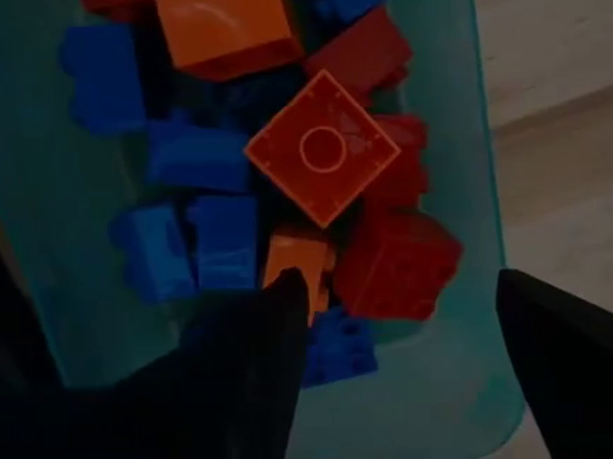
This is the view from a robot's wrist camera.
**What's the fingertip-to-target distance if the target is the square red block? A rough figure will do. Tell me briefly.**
About 5 centimeters from the square red block.

